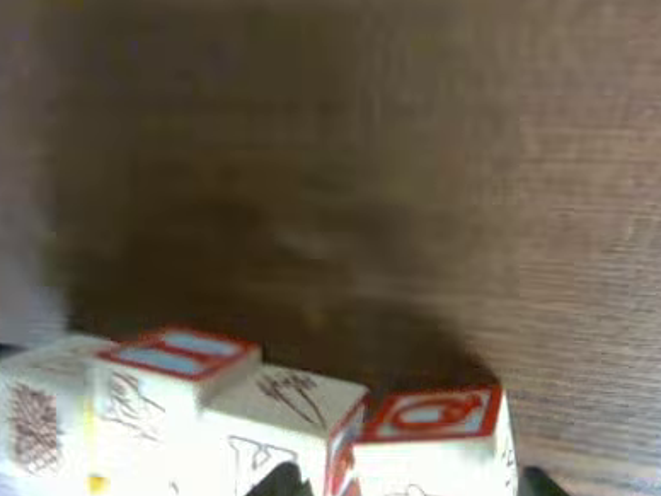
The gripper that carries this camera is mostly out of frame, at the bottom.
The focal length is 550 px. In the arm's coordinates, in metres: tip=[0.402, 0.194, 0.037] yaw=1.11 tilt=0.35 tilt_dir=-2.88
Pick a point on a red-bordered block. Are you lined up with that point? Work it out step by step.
Red-bordered block: at (442, 413)
Where the gripper would land: (419, 463)
Offset right in the image ≈ 0.002 m
Offset up in the image ≈ 0.005 m
Image right, in the arm's axes = (cos(yaw), sin(yaw)) = (cos(1.11), sin(1.11)) = (0.445, 0.896)
Image up, in the arm's axes = (-sin(yaw), cos(yaw)) = (-0.896, 0.445)
Move = offset right * image right + offset up * image up = 0.002 * (0.445, 0.896) + 0.005 * (-0.896, 0.445) = (-0.004, 0.004) m
Target = tip + move = (0.402, 0.194) + (-0.004, 0.004) = (0.398, 0.198) m
Length of the move = sqrt((-0.004)^2 + 0.004^2) = 0.006 m
Lined up (within 0.02 m)? 0.006 < 0.02, so yes
